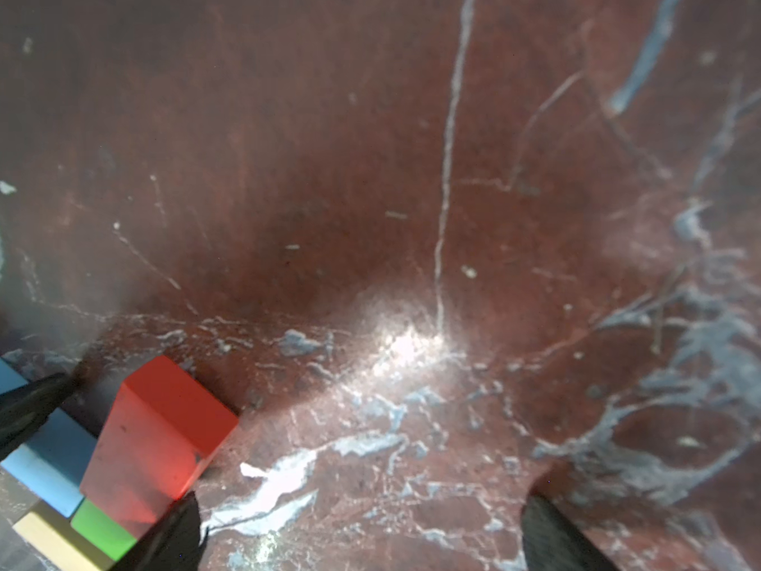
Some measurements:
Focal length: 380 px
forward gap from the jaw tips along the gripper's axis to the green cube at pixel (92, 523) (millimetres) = 27
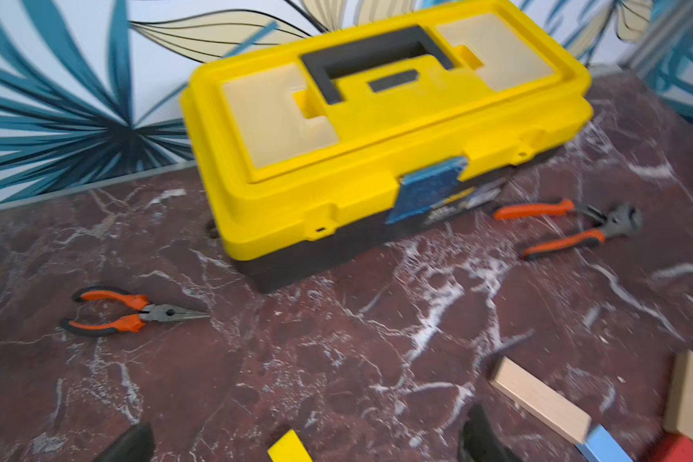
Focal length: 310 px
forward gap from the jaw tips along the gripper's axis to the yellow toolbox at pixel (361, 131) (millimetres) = 195
